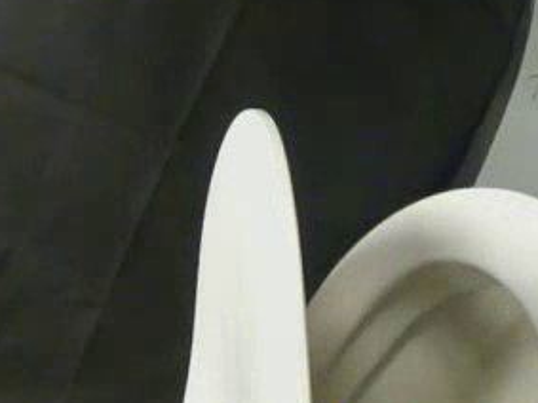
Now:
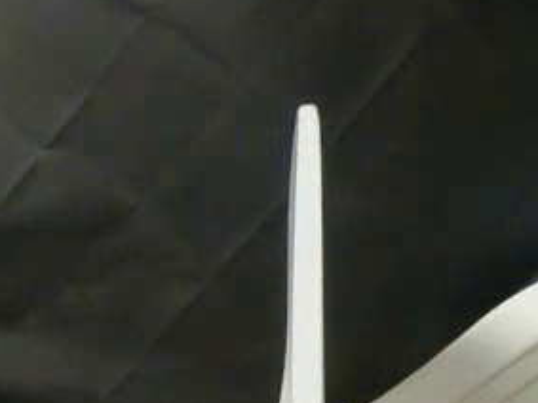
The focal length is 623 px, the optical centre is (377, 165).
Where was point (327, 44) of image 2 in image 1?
[147, 43]
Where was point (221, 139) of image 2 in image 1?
[70, 161]
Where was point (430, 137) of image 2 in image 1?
[278, 109]
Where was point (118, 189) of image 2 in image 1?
out of view
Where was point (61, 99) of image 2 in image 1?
out of view
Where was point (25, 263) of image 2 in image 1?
out of view
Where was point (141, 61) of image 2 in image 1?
out of view
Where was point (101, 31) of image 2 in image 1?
out of view
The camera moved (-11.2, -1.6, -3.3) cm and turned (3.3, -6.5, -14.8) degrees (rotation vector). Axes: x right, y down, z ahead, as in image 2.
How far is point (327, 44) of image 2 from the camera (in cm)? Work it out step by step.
Same point in image 1: (147, 43)
Lens distortion: too large to triangulate
Depth by eye: about 97.1 cm
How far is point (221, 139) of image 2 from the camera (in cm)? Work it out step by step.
Same point in image 1: (70, 161)
Lens distortion: too large to triangulate
Depth by eye: about 95.5 cm
